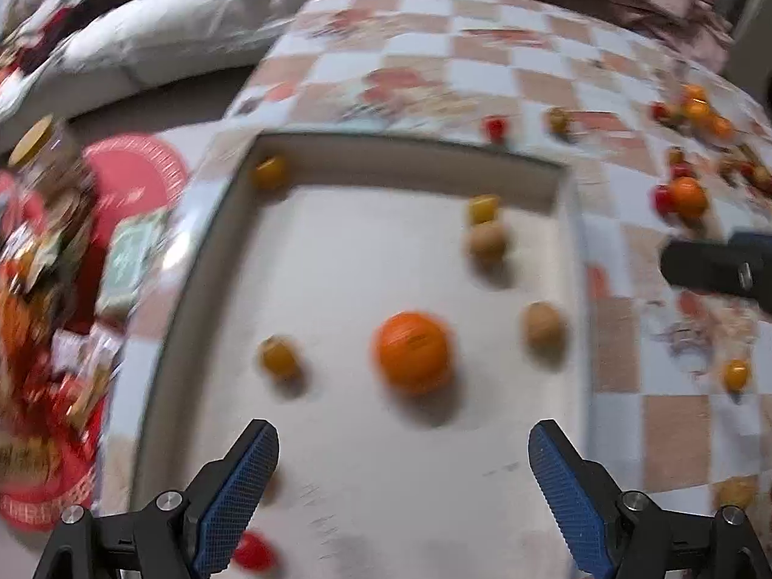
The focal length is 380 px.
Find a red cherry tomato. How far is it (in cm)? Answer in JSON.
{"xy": [253, 553], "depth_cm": 13.9}
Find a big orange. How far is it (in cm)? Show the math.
Location: (411, 348)
Edges: (405, 312), (420, 393)
Size in pixels = sqrt((420 - 405)**2 + (393 - 312)**2) = 82 px
Physical size ~ 3.7 cm
Depth = focal length * physical size / size in pixels = 380 * 3.7 / 82 = 17.1 cm
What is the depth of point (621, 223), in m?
0.24
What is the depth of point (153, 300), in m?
0.21
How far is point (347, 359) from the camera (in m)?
0.19
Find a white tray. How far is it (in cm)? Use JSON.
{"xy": [415, 534], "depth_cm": 16.1}
